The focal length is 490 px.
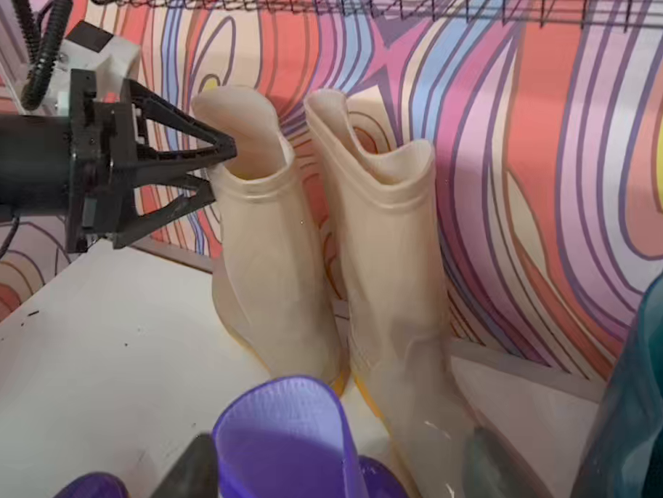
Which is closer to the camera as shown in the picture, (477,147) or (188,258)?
(477,147)

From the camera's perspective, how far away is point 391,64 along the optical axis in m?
0.411

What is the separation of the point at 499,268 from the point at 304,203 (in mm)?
235

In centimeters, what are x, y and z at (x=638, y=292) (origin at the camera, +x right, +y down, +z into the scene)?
(26.5, 3.3, 42.0)

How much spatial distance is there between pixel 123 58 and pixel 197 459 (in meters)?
0.338

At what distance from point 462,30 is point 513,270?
222mm

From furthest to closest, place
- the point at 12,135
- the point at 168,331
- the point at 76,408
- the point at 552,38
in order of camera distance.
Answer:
1. the point at 168,331
2. the point at 76,408
3. the point at 552,38
4. the point at 12,135

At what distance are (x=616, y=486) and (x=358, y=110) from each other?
0.361 meters

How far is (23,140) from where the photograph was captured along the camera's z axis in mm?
271

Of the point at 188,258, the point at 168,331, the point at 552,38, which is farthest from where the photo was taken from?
the point at 188,258

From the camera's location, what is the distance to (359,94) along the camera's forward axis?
17.52 inches

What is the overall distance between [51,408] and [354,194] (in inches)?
16.96

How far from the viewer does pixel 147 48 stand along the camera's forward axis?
541 millimetres

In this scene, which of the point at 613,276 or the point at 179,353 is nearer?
the point at 613,276

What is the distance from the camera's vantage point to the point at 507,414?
465mm

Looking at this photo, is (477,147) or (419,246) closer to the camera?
(419,246)

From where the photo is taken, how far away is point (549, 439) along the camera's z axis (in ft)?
1.449

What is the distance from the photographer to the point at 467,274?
50.5 centimetres

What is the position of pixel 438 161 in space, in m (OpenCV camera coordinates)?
(0.100, -0.077, 0.445)

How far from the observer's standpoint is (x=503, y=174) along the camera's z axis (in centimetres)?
41.9

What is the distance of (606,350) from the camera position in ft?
1.543

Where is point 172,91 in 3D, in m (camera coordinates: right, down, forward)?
(-0.187, -0.175, 0.564)
